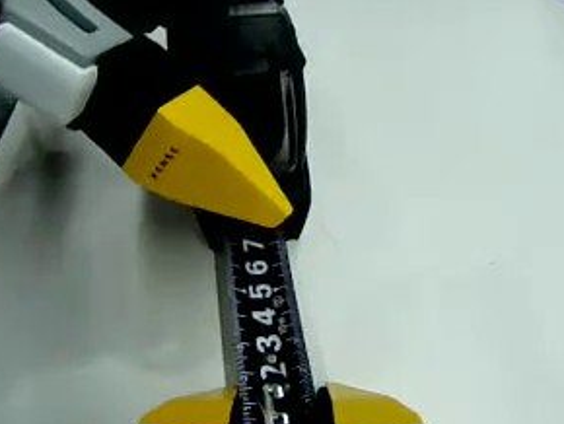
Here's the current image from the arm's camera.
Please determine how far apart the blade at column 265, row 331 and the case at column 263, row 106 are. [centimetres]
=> about 7.0 centimetres
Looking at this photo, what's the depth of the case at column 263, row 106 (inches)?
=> about 4.8 inches
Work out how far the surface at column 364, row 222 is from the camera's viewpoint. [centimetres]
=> about 17.1 centimetres
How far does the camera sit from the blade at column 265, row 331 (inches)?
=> about 5.0 inches
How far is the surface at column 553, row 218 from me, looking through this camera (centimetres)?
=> about 16.9 centimetres
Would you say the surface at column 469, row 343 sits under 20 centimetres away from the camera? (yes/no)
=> yes
